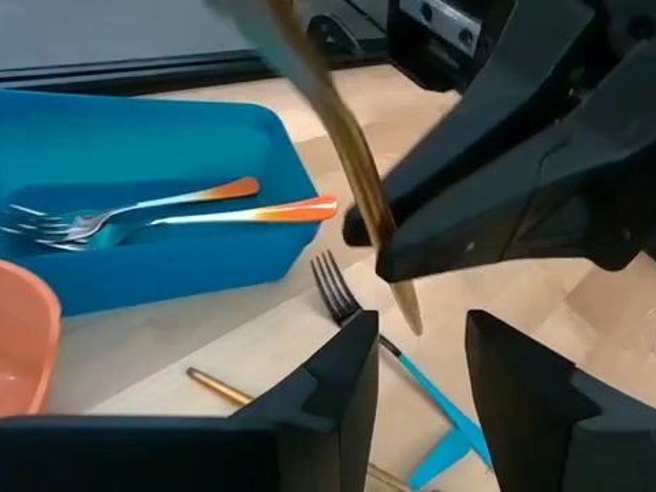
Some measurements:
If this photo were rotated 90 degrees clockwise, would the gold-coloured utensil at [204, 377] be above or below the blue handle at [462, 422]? above
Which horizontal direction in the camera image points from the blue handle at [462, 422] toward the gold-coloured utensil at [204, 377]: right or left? left
